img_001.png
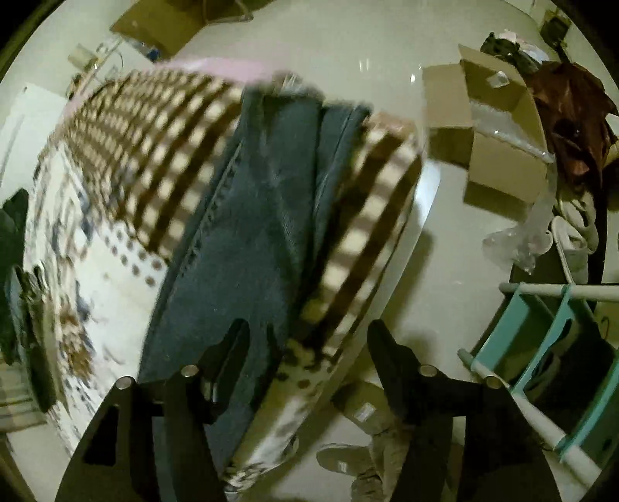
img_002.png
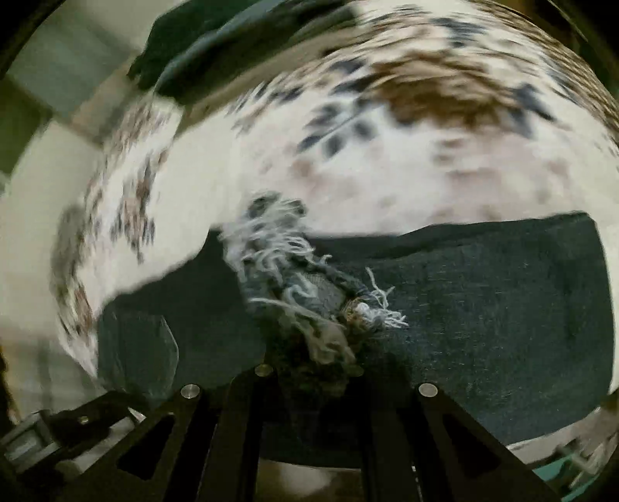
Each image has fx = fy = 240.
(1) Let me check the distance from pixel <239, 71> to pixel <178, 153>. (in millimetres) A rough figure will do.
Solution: 178 mm
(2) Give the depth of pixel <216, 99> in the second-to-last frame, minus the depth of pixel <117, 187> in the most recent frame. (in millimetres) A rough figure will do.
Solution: -253 mm
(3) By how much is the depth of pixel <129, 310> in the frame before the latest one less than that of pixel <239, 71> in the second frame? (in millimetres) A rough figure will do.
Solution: 38 mm
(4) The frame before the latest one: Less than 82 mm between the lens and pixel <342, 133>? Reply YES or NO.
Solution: NO
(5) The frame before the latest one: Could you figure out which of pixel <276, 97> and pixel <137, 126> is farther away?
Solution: Pixel <137, 126>
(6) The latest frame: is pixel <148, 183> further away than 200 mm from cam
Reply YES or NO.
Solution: YES
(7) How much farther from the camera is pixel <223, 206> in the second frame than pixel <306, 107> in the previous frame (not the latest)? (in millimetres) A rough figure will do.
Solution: 68 mm
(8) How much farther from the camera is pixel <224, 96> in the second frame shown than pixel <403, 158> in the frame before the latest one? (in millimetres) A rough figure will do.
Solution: 142 mm
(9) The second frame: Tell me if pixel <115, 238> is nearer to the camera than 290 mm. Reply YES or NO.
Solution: NO
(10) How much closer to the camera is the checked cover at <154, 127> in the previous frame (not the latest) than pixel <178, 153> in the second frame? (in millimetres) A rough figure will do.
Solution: 113 mm
